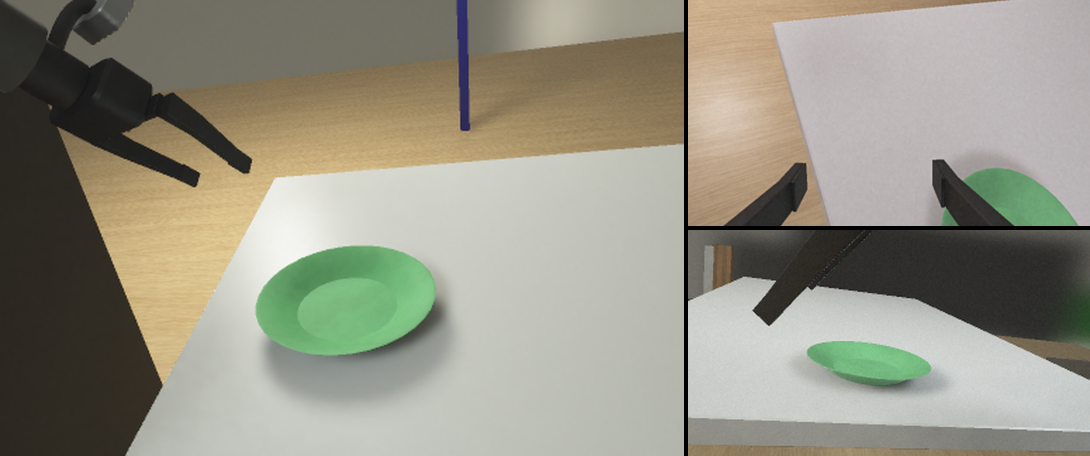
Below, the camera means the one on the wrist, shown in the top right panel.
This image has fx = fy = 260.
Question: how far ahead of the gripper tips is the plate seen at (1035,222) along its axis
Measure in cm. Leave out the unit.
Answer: 11.2

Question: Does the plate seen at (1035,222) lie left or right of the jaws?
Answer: right

